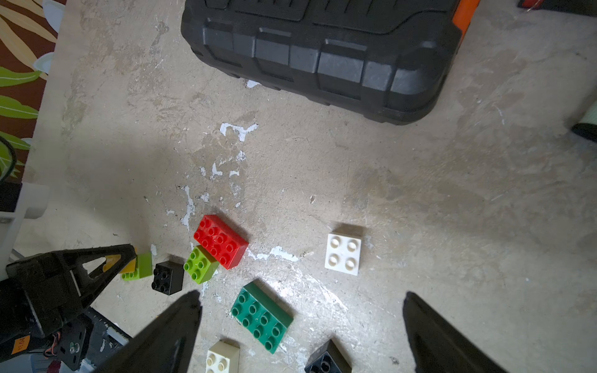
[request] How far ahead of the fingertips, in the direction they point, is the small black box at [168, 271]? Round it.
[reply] 14 centimeters.
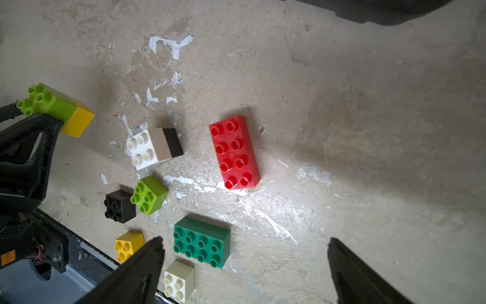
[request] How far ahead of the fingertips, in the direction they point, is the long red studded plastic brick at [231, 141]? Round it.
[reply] 8 centimeters.
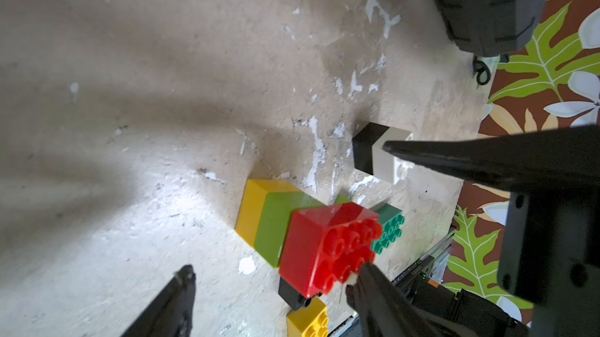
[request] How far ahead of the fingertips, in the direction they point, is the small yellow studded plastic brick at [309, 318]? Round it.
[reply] 6 centimeters.
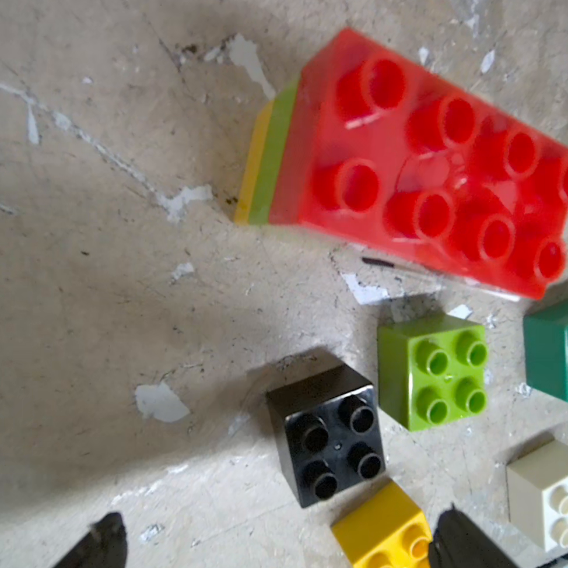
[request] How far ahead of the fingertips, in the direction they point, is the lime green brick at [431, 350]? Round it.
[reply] 5 centimeters.
